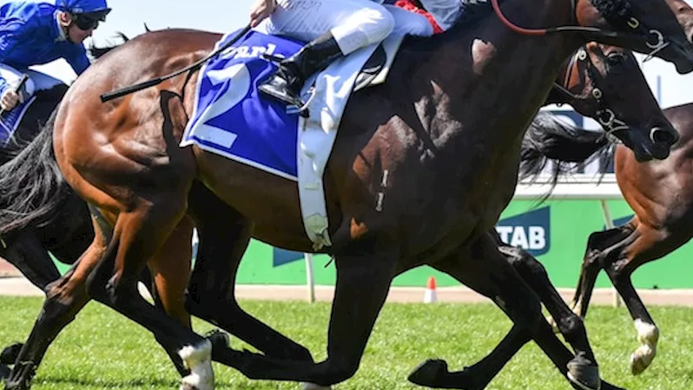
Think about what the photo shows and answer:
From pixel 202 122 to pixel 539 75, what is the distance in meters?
1.29

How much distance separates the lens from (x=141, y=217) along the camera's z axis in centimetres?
593

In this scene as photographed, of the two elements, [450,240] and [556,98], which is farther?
[556,98]

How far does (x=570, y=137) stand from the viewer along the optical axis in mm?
9632

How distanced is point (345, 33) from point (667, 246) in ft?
13.9

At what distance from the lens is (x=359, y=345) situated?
18.0 ft

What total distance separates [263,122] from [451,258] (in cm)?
99

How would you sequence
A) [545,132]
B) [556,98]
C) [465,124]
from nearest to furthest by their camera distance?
[465,124], [556,98], [545,132]

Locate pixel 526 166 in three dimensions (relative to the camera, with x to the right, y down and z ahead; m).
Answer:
(1.15, -0.18, 9.60)

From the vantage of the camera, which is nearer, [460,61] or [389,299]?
[460,61]

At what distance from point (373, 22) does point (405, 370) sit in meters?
3.16

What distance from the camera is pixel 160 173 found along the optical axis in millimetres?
5899

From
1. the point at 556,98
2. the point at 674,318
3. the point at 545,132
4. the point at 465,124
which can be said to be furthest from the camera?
the point at 674,318

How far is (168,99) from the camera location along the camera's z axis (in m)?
5.99

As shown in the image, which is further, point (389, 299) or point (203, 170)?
point (389, 299)

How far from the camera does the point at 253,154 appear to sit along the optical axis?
18.7 feet

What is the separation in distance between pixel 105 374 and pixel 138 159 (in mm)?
2514

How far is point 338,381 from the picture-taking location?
217 inches

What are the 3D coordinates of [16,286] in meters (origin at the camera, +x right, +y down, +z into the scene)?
(-3.38, 0.93, 15.66)

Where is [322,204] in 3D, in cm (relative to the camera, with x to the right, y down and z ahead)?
(-9, 4, 564)

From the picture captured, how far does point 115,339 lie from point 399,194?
5.17 metres

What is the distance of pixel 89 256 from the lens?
20.8 feet

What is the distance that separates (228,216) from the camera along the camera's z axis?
6414 millimetres
